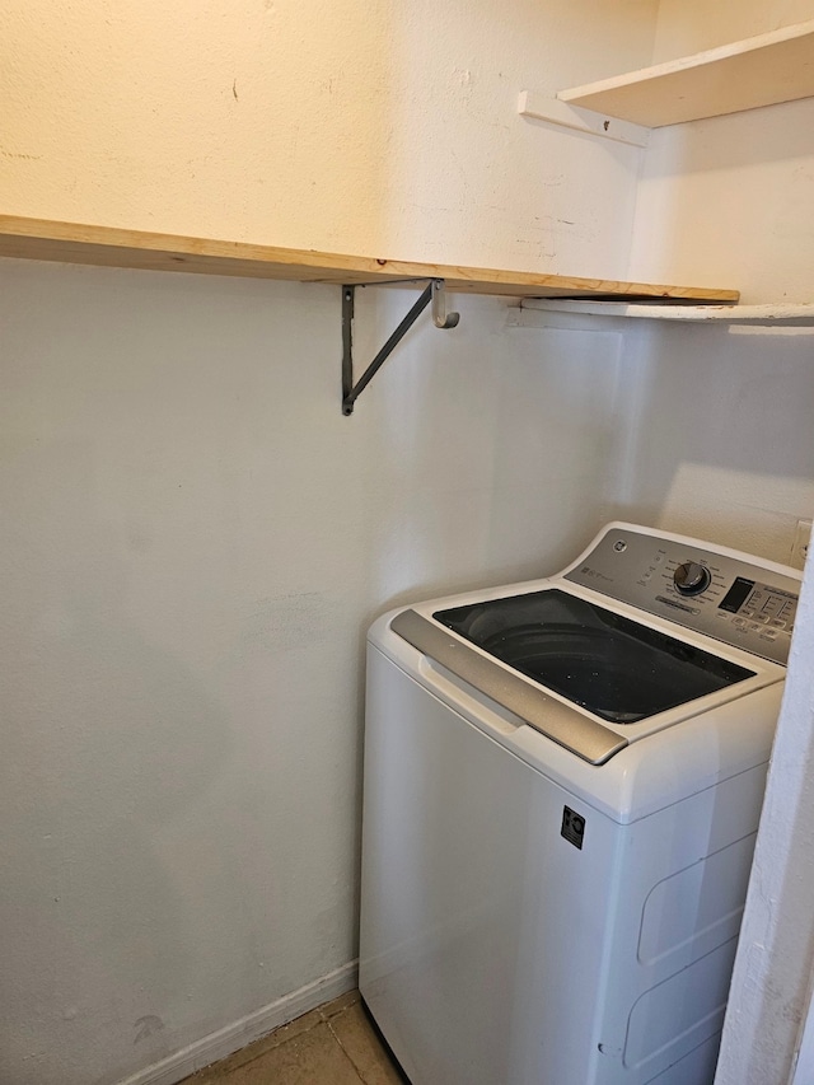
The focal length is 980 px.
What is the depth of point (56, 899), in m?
1.860
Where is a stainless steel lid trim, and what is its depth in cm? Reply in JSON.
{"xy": [510, 690], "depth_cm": 168.3}
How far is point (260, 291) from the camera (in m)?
1.806
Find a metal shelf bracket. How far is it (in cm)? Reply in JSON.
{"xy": [397, 336], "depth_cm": 175.5}
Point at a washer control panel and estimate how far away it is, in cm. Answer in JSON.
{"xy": [695, 589], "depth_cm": 198.9}
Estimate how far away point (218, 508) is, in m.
1.855
